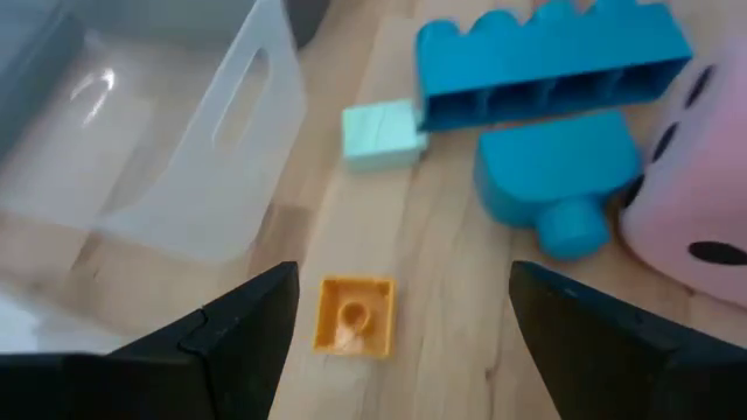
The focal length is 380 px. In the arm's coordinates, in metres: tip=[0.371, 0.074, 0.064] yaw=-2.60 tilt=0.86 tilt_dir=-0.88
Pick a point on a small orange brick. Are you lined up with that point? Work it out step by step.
Small orange brick: at (354, 313)
Spot straight below the gripper: (424, 330)
Error right in the image ≈ -0.028 m
Error up in the image ≈ 0.004 m
Image right, in the arm's axes = (cos(yaw), sin(yaw)) = (cos(-2.60), sin(-2.60)) = (-0.857, -0.516)
Image up, in the arm's axes = (-sin(yaw), cos(yaw)) = (0.516, -0.857)
Move = error right * image right + error up * image up = -0.028 * (-0.857, -0.516) + 0.004 * (0.516, -0.857) = (0.026, 0.011) m
Goal = tip + move = (0.371, 0.074) + (0.026, 0.011) = (0.397, 0.085) m
Length of the move = sqrt(0.026^2 + 0.011^2) = 0.028 m
Lined up (within 0.02 m)? 0.028 >= 0.02, so no
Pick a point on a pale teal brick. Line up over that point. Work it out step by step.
Pale teal brick: at (383, 131)
Spot straight below the gripper: (424, 330)
Error right in the image ≈ -0.014 m
Error up in the image ≈ 0.098 m
Image right, in the arm's axes = (cos(yaw), sin(yaw)) = (cos(-2.60), sin(-2.60)) = (-0.857, -0.516)
Image up, in the arm's axes = (-sin(yaw), cos(yaw)) = (0.516, -0.857)
Move = error right * image right + error up * image up = -0.014 * (-0.857, -0.516) + 0.098 * (0.516, -0.857) = (0.063, -0.077) m
Goal = tip + move = (0.371, 0.074) + (0.063, -0.077) = (0.434, -0.003) m
Length of the move = sqrt(0.063^2 + (-0.077)^2) = 0.099 m
Lined up already (within 0.02 m)? 0.099 >= 0.02, so no
